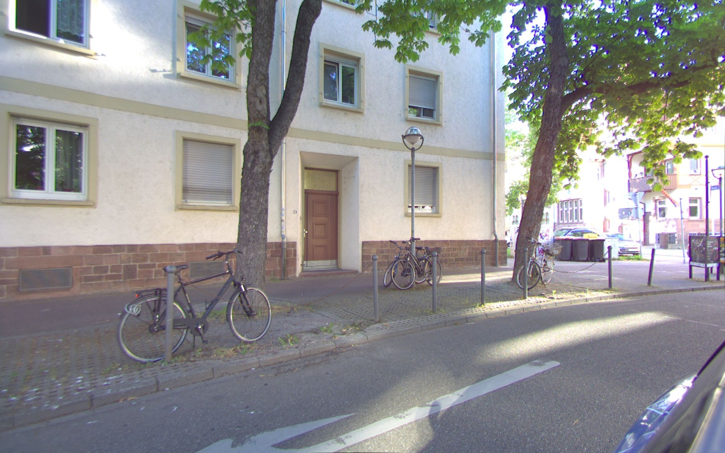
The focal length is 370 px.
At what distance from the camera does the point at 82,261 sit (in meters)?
7.57

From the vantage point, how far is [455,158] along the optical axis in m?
13.0

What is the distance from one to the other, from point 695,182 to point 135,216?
42.8 meters

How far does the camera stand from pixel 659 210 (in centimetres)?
3547

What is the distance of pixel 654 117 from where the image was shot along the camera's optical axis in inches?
450

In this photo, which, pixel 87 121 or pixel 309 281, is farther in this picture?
pixel 309 281

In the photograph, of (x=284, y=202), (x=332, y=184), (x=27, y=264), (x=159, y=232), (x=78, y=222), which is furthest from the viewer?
(x=332, y=184)

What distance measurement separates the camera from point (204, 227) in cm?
906

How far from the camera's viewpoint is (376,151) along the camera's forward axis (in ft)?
38.4

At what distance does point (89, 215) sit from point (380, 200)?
7448 millimetres

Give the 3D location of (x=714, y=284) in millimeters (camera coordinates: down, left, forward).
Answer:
(1553, -9327, 9804)

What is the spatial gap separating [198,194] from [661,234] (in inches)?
1430

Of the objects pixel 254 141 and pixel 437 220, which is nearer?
pixel 254 141

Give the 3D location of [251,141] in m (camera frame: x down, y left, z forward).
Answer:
(-1.25, 1.72, 6.07)

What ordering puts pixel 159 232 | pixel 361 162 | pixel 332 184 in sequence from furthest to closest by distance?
pixel 332 184 → pixel 361 162 → pixel 159 232

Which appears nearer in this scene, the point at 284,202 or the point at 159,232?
the point at 159,232

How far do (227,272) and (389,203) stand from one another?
25.7 ft

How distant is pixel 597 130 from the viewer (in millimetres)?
12226

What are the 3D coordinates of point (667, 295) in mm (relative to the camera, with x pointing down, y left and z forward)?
(1586, -6979, 8458)

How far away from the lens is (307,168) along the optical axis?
11354mm

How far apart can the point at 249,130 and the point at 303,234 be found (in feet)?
17.8

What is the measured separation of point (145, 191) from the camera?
835 cm

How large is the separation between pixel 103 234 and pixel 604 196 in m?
45.1
